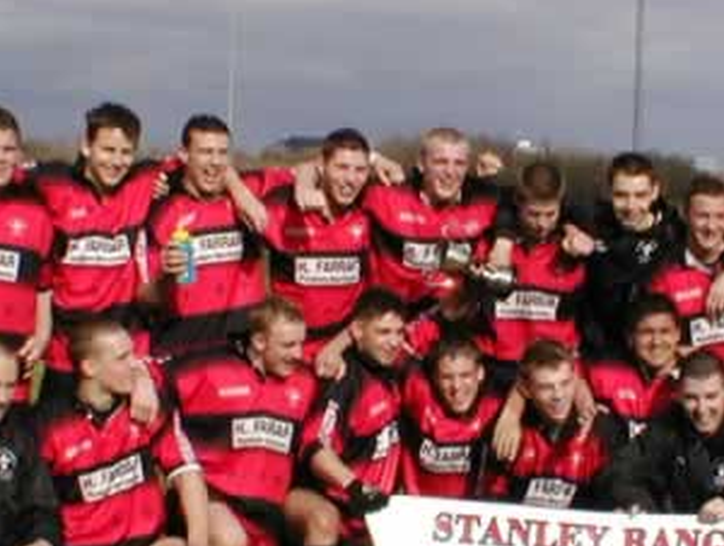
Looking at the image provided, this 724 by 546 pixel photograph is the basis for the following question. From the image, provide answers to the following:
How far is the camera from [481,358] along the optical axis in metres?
6.12

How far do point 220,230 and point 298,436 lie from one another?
107 cm

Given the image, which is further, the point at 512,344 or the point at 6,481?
the point at 512,344

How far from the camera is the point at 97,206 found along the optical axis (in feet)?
20.4

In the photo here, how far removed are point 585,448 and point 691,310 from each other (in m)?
0.80

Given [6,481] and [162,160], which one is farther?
[162,160]

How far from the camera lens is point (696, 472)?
5512 millimetres

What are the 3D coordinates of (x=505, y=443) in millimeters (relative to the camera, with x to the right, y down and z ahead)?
(550, 651, 5716)

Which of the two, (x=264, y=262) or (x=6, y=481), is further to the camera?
(x=264, y=262)

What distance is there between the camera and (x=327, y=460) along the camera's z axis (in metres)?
5.66

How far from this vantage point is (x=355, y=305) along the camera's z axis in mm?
6264

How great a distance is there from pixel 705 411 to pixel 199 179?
233 cm

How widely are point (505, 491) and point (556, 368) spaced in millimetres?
643

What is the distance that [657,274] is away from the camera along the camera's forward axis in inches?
245

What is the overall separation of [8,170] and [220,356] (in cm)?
110

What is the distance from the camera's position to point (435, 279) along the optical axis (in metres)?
6.59

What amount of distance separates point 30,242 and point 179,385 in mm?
825

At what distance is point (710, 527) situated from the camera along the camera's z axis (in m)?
5.02

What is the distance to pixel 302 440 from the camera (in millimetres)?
5857

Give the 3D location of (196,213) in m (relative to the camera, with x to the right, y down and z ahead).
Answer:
(-0.70, -0.25, 6.46)

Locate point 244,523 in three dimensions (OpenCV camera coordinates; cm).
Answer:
(-44, 95, 576)
